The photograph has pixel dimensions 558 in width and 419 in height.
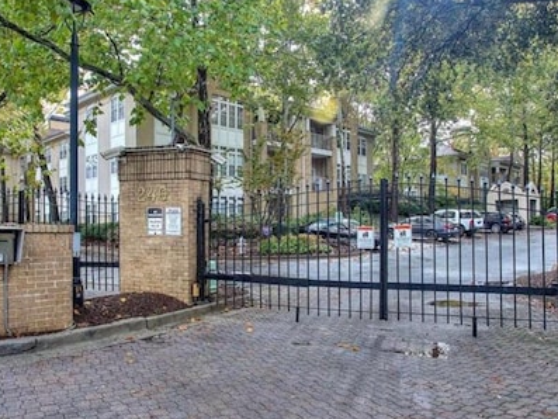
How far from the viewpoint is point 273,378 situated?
525 centimetres

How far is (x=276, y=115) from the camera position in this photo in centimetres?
2562

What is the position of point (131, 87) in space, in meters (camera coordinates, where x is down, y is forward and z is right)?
(-2.14, 8.82, -2.59)

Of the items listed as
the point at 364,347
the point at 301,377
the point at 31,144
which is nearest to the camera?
the point at 301,377

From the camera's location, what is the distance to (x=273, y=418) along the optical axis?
4240 millimetres

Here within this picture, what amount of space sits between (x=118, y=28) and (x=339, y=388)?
6502mm

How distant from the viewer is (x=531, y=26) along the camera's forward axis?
1044cm

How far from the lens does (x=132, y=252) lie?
28.7 feet

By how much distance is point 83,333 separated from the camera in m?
6.50

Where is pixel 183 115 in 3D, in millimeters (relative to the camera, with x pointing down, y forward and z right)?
(-2101, 11293, -2146)

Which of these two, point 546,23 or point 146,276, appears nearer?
point 146,276

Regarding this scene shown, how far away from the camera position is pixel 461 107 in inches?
1290

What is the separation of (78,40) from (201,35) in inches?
77.1

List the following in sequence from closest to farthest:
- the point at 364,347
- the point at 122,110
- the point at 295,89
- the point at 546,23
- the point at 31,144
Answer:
1. the point at 364,347
2. the point at 546,23
3. the point at 31,144
4. the point at 295,89
5. the point at 122,110

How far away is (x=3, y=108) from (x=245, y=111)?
55.8 ft

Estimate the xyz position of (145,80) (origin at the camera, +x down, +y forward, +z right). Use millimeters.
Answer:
(-2131, 8314, -2211)

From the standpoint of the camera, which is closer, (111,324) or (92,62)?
(111,324)

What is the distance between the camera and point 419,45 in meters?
10.6

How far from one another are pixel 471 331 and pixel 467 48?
20.1ft

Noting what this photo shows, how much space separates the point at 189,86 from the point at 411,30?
4.72 m

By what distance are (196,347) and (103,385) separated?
1.59 meters

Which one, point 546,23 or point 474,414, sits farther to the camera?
point 546,23

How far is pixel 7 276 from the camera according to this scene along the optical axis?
611 centimetres
